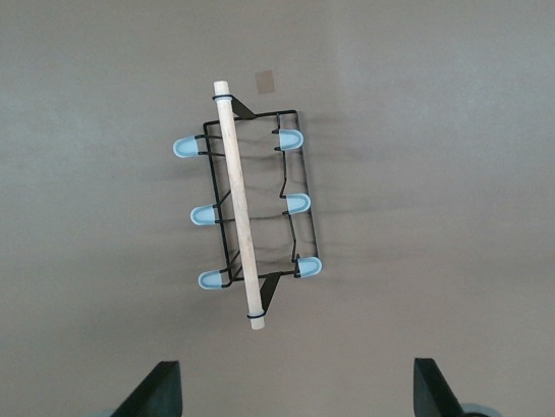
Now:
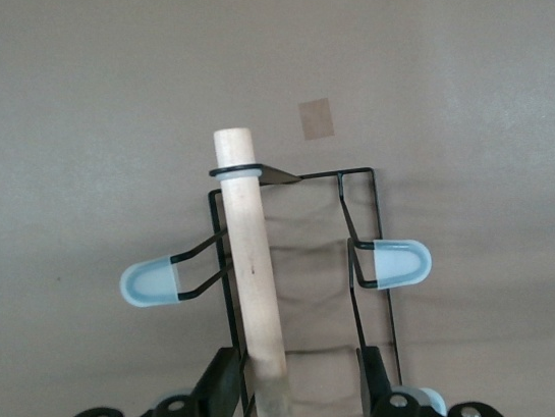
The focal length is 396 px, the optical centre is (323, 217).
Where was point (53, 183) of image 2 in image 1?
[109, 118]
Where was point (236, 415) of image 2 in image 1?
[220, 256]
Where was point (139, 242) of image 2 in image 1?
[161, 154]
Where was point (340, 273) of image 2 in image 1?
[279, 172]
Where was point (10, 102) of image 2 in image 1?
[82, 69]
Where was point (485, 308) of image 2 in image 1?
[361, 192]
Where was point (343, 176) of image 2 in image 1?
[280, 115]
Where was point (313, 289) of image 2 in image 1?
[264, 181]
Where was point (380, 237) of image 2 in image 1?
[302, 150]
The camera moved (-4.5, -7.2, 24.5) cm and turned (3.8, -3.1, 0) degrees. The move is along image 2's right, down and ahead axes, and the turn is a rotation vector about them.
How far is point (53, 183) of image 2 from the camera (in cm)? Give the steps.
Same point in image 1: (109, 118)
Lens distortion: small
Without the rotation = (109, 118) rotated by (-3.8, 3.1, 0) degrees = (139, 148)
Shift in x = 139 − 53 = 86 px
Pixels from centre = 139 − 323 = -184 px
Depth = (focal length × move right − pixels from centre × move ahead) / shift = (396 × (-4.5) − (-184) × 24.5) / 86 = (-1782 − (-4508)) / 86 = 2726 / 86 = 31.7 cm
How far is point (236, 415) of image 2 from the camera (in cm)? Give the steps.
Same point in image 1: (220, 256)
Lens distortion: small
Without the rotation = (220, 256) rotated by (-3.8, 3.1, 0) degrees = (242, 282)
Shift in y = 282 − 415 = -133 px
Pixels from centre = 282 − 217 = 65 px
Depth = (focal length × move down − pixels from centre × move ahead) / shift = (396 × (-7.2) − 65 × 24.5) / (-133) = (-2851.2 − 1592.5) / (-133) = -4443.7 / (-133) = 33.4 cm
